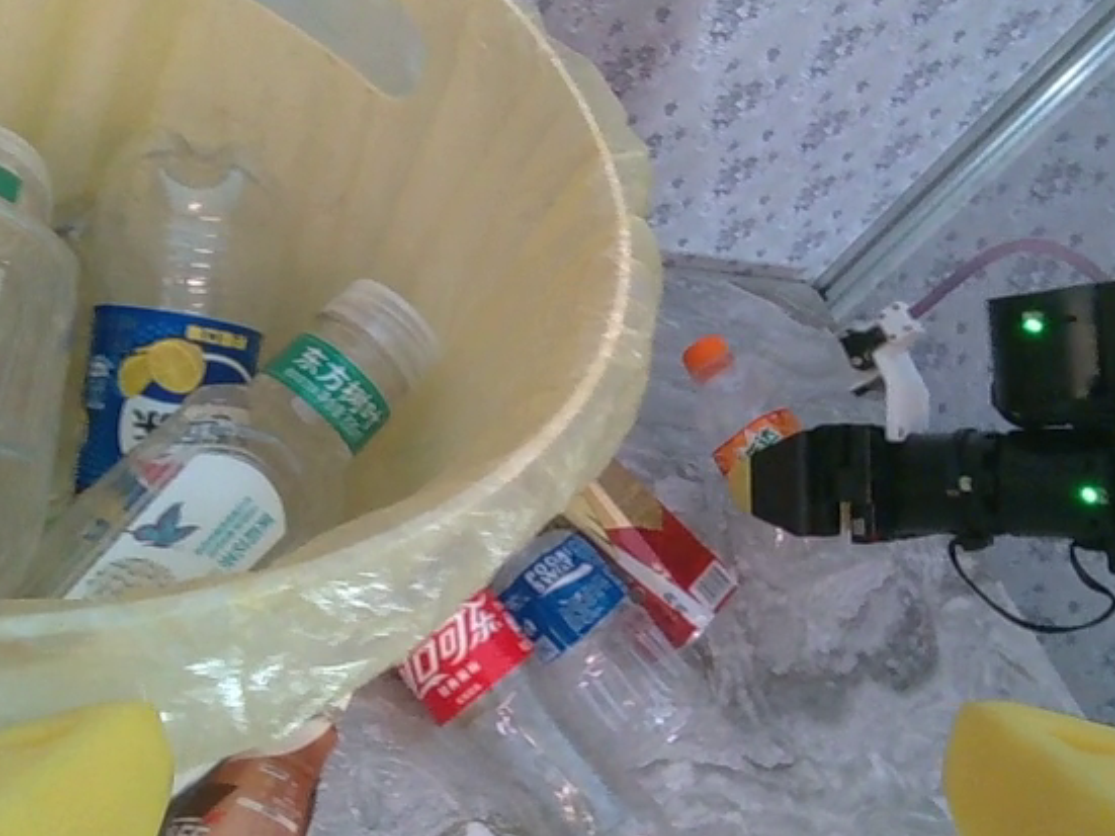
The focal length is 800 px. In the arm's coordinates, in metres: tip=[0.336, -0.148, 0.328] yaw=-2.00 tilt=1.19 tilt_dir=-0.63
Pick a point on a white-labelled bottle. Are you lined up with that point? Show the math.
White-labelled bottle: at (221, 498)
Spot straight below the gripper: below the image
Offset right in the image: about -0.045 m
Offset up in the image: about 0.095 m
Image right, in the arm's axes = (cos(yaw), sin(yaw)) = (cos(-2.00), sin(-2.00)) = (-0.416, -0.909)
Image up, in the arm's axes = (-sin(yaw), cos(yaw)) = (0.909, -0.416)
Move = offset right * image right + offset up * image up = -0.045 * (-0.416, -0.909) + 0.095 * (0.909, -0.416) = (0.105, 0.001) m
Goal = tip + move = (0.336, -0.148) + (0.105, 0.001) = (0.441, -0.147) m
Length of the move = sqrt(0.105^2 + 0.001^2) = 0.105 m
Lined up (within 0.02 m)? 0.105 >= 0.02, so no
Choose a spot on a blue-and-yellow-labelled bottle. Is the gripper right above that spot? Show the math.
Blue-and-yellow-labelled bottle: at (160, 377)
Spot straight below the gripper: below the image
Offset right in the image: about -0.074 m
Offset up in the image: about 0.150 m
Image right, in the arm's axes = (cos(yaw), sin(yaw)) = (cos(-2.00), sin(-2.00)) = (-0.416, -0.909)
Image up, in the arm's axes = (-sin(yaw), cos(yaw)) = (0.909, -0.416)
Move = offset right * image right + offset up * image up = -0.074 * (-0.416, -0.909) + 0.150 * (0.909, -0.416) = (0.167, 0.005) m
Goal = tip + move = (0.336, -0.148) + (0.167, 0.005) = (0.503, -0.143) m
Length of the move = sqrt(0.167^2 + 0.005^2) = 0.167 m
Lined up (within 0.02 m)? 0.167 >= 0.02, so no
